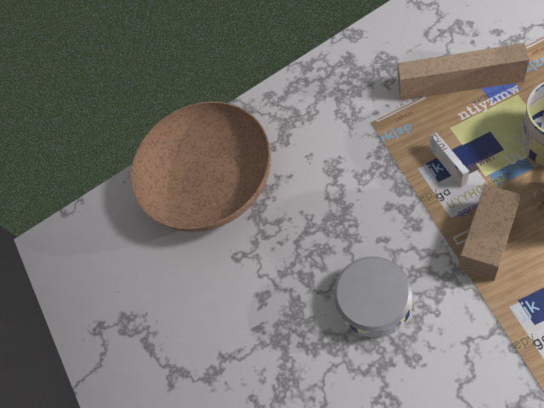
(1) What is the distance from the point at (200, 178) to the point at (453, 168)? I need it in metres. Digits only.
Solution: 0.325
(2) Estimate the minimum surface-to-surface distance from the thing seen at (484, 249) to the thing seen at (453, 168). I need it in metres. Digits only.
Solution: 0.028
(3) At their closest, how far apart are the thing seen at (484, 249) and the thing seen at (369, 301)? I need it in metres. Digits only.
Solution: 0.057
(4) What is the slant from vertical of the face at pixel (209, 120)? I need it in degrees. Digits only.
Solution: 45
